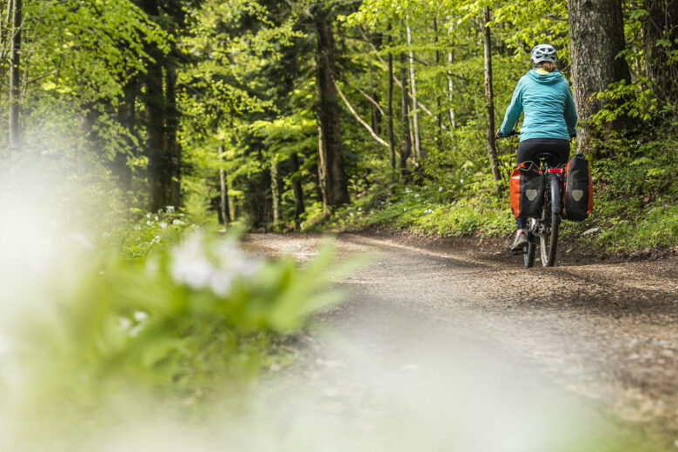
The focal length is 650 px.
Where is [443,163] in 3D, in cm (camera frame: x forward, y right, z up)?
(1861, 304, 179)

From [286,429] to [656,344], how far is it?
5.76ft

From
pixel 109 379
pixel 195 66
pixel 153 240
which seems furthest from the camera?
pixel 195 66

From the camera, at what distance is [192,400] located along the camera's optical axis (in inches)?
84.0

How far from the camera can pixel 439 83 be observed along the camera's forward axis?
1963 cm

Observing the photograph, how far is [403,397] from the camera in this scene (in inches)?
92.2

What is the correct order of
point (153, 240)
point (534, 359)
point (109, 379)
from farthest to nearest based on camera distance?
point (153, 240) → point (534, 359) → point (109, 379)

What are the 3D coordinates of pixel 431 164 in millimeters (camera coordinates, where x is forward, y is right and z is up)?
(19143, 2767, 1816)

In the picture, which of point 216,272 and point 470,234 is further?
point 470,234

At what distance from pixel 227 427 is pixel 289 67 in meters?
20.8

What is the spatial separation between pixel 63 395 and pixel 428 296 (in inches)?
111

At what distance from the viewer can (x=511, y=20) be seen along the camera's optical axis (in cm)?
1295

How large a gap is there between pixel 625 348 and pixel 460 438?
114 centimetres

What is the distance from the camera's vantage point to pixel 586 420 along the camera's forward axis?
2.08 metres

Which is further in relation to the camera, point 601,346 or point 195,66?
point 195,66

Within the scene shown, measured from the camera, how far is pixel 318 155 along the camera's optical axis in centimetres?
2421

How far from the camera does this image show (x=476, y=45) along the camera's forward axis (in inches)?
790

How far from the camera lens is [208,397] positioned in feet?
7.06

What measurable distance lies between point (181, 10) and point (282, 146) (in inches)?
229

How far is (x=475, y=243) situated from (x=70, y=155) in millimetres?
7887

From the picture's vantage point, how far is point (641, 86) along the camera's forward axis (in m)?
10.0

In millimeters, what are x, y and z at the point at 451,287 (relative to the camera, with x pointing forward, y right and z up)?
(4859, 860, -467)

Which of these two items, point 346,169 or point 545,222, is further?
point 346,169
